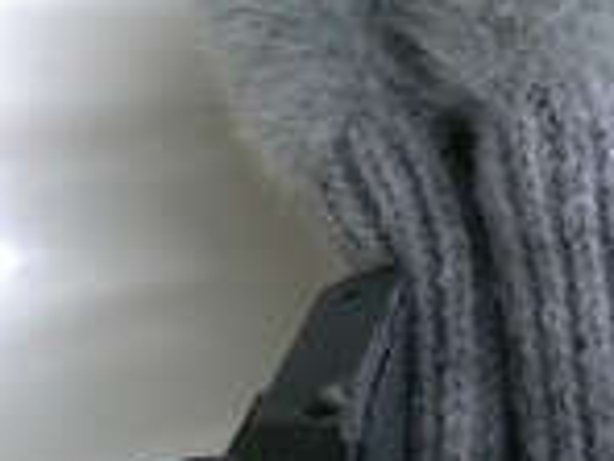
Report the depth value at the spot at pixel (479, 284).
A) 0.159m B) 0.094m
B
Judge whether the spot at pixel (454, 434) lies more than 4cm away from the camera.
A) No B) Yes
B
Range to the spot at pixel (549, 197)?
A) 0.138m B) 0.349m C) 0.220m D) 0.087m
D
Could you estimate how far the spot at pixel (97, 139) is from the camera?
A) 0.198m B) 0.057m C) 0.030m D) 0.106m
A
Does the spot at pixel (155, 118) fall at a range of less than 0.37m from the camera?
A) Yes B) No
A
